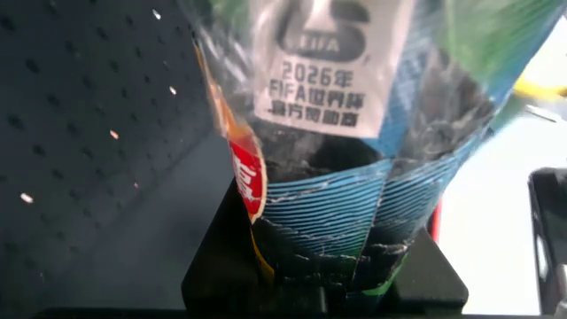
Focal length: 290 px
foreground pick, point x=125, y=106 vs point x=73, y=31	point x=73, y=31
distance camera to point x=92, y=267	24 centimetres
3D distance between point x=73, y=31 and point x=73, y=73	2 centimetres
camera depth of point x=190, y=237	27 centimetres
